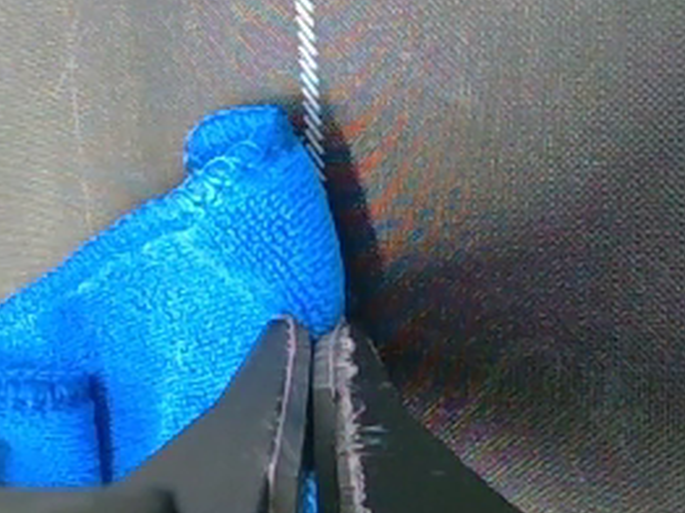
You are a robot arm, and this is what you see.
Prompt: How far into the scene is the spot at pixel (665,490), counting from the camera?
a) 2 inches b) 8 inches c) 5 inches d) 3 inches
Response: c

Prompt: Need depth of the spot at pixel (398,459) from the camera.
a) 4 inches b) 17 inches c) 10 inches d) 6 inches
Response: a

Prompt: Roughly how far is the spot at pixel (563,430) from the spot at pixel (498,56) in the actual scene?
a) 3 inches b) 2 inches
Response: b

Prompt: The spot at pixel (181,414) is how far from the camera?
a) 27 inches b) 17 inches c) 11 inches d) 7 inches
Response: d

